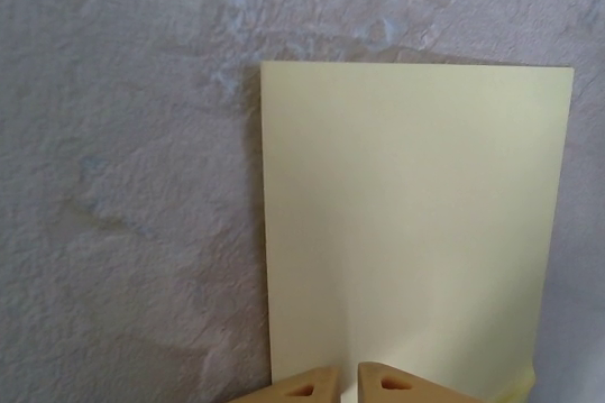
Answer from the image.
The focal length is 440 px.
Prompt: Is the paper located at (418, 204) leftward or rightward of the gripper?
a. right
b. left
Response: a.

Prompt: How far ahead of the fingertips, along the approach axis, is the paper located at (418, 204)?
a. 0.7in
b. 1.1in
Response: a.

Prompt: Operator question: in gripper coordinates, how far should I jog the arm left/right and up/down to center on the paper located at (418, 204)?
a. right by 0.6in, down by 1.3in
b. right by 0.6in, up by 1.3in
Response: b.

